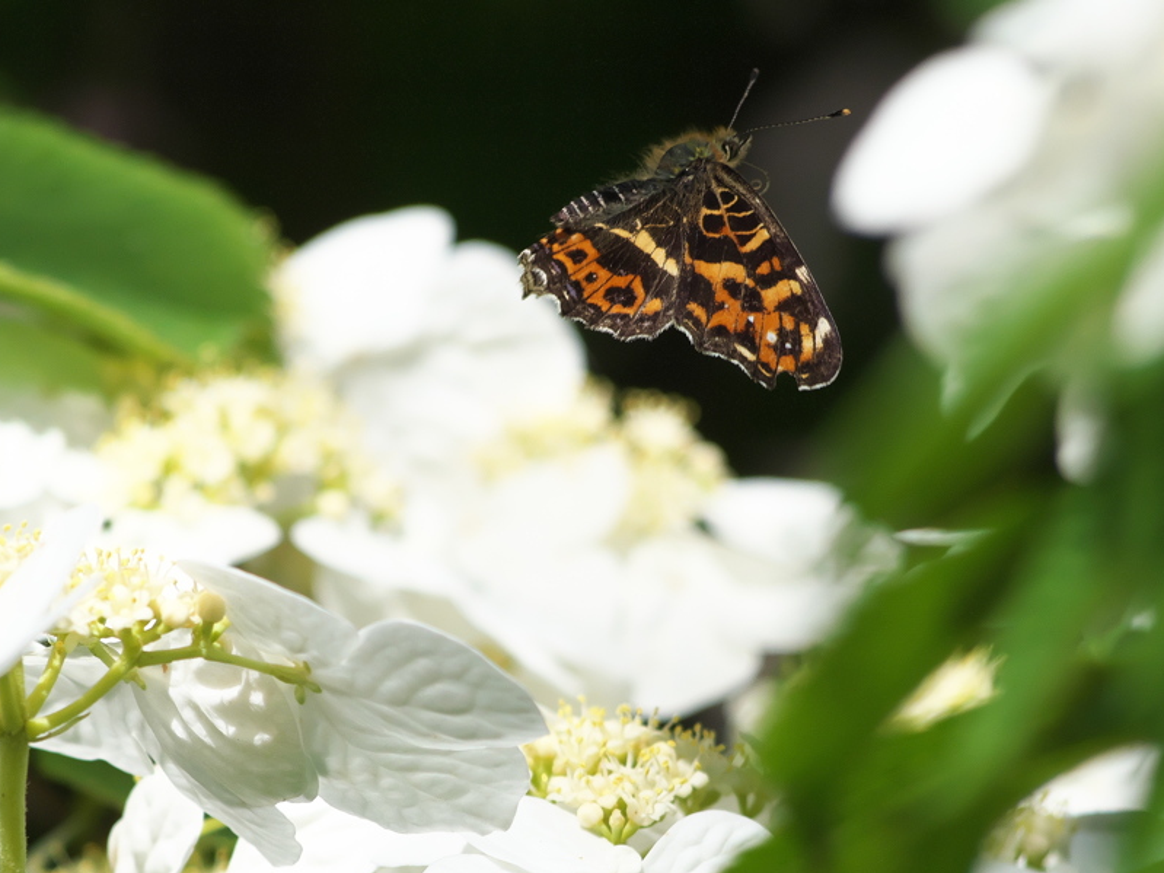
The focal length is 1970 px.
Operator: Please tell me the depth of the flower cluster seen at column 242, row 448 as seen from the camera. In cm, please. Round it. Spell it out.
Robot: Twenty-three centimetres
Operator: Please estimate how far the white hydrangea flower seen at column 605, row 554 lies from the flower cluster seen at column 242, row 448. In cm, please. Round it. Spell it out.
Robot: Six centimetres
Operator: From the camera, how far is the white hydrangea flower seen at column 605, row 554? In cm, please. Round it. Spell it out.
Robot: Twenty-six centimetres
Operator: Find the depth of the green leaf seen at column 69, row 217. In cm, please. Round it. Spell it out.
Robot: Twenty-four centimetres
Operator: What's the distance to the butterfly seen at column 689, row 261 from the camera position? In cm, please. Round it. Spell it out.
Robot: Twenty-three centimetres
